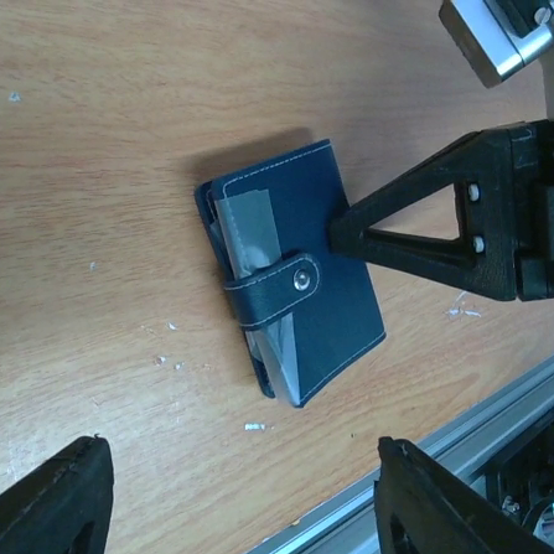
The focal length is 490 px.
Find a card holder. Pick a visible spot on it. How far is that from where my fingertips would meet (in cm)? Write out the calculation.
Where the fingertips would meet: at (243, 465), depth ≈ 9.5 cm
Card holder: at (303, 300), depth ≈ 21.1 cm
Ahead = object depth - fingertip depth = 21.1 - 9.5 = 11.6 cm
Right of the fingertips ≈ 2.7 cm
Down from the fingertips ≈ -3.1 cm
Total distance = sqrt(ahead^2 + right^2 + down^2) = sqrt(11.6^2 + 2.7^2 + (-3.1)^2) = 12.3 cm
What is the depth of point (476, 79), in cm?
34.0
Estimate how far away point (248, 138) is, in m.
0.217
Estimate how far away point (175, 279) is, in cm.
19.7
